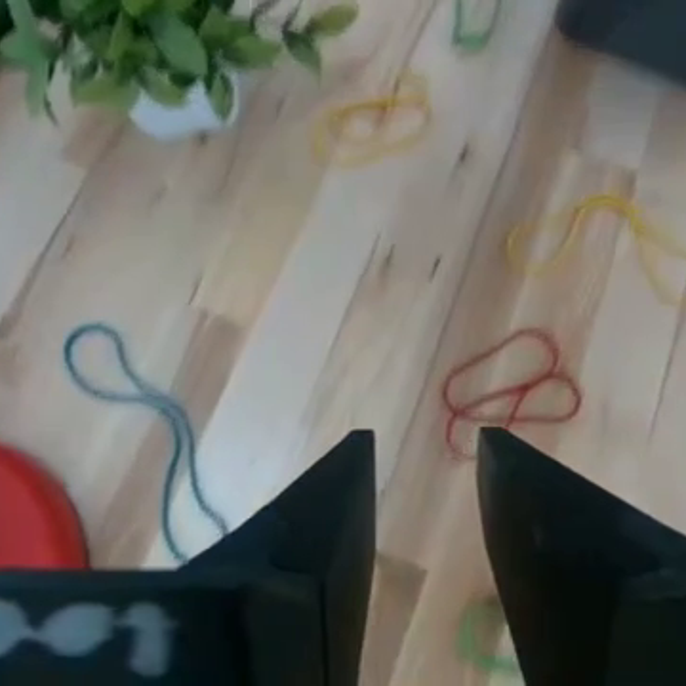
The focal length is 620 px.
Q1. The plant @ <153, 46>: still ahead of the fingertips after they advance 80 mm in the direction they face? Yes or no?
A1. Yes

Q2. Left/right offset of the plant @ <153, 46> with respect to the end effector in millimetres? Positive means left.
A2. 105

